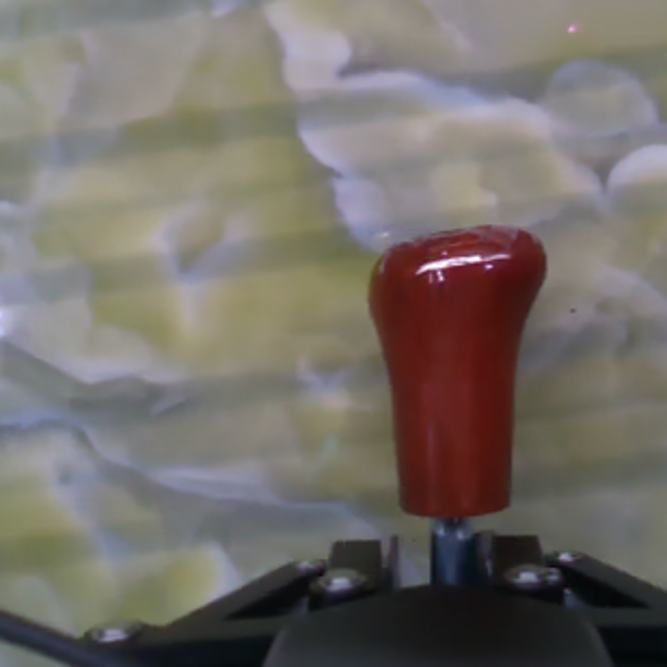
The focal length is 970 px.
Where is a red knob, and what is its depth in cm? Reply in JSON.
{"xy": [458, 279], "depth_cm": 23.4}
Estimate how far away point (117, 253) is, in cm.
29.5
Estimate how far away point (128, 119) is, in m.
0.293
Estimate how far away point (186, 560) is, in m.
0.297
